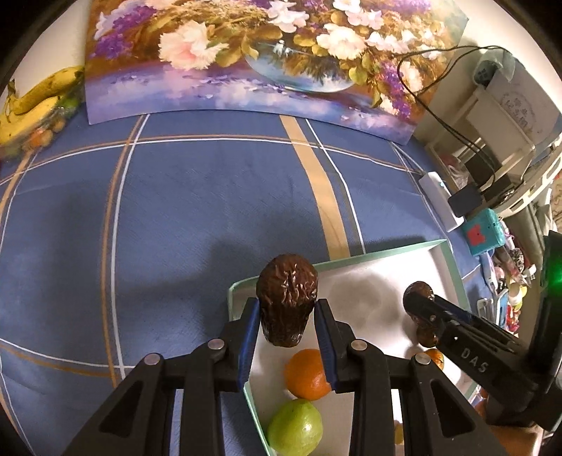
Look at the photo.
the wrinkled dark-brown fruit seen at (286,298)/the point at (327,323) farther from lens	the wrinkled dark-brown fruit seen at (286,298)
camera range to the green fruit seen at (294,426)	97mm
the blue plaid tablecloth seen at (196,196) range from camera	179mm
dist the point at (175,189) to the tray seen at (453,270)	353mm
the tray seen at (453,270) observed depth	234mm
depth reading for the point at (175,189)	175mm
